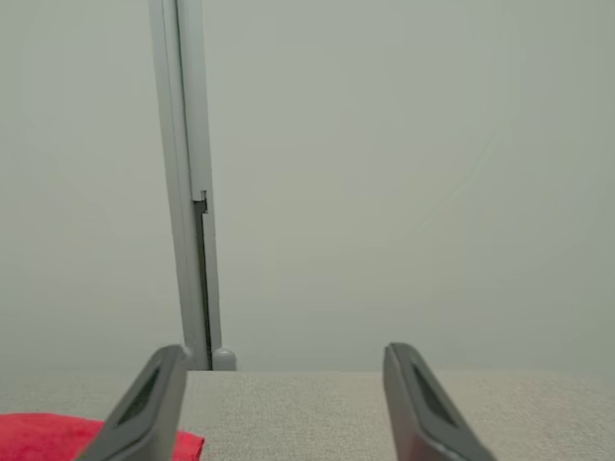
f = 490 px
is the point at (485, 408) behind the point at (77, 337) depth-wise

No

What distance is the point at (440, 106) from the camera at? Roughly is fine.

Around 74 cm.

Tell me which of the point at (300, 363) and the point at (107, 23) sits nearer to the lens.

The point at (107, 23), it seems.

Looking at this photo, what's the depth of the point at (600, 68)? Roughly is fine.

Its depth is about 74 cm.

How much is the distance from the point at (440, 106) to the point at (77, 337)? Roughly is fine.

Looks like 68 cm.

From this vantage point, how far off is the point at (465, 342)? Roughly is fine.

Somewhere near 82 cm.

